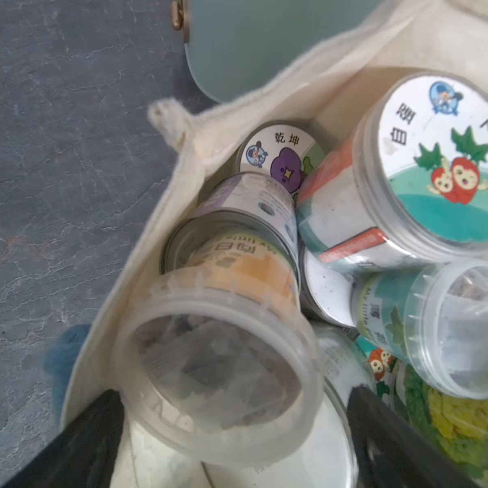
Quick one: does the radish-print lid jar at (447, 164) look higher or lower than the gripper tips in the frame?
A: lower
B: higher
B: higher

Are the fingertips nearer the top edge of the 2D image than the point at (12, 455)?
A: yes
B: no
A: yes

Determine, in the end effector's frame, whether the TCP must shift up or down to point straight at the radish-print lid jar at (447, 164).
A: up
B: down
A: up

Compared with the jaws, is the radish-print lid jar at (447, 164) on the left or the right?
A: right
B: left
A: right

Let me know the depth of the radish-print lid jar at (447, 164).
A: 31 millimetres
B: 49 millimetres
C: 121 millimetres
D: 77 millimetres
C: 121 millimetres

